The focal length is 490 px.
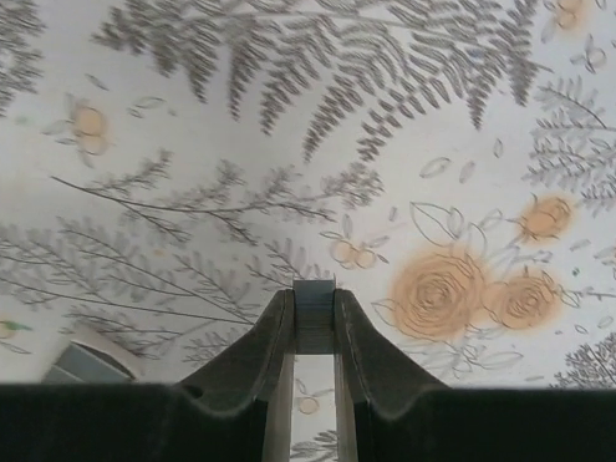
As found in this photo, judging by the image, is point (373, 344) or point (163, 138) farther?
point (163, 138)

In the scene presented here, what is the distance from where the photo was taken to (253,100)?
0.177 m

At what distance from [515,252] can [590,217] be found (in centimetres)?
3.5

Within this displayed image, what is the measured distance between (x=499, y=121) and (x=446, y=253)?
0.057m

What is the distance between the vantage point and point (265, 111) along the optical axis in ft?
0.585

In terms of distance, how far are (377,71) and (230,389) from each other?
0.446ft

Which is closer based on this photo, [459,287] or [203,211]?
[203,211]

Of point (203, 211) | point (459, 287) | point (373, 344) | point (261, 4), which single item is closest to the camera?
point (373, 344)

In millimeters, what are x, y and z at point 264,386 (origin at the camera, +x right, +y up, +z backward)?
(-7, -24, -76)

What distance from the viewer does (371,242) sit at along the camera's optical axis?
19.9cm

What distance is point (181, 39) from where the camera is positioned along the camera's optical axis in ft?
0.551

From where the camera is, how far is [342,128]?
0.600ft

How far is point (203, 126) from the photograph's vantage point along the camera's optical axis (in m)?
0.178

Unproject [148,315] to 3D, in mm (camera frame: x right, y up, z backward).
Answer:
(-65, -35, -201)

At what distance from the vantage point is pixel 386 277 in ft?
0.672

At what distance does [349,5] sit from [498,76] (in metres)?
0.062

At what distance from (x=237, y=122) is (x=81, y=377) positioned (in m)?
0.118

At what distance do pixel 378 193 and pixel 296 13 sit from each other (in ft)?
0.237

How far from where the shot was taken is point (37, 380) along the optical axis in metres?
0.206

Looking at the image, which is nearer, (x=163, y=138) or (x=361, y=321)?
(x=361, y=321)

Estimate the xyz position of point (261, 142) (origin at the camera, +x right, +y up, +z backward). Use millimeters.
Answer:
(-17, 33, -182)

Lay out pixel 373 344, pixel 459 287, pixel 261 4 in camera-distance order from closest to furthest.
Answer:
pixel 373 344, pixel 261 4, pixel 459 287

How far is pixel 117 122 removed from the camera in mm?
175
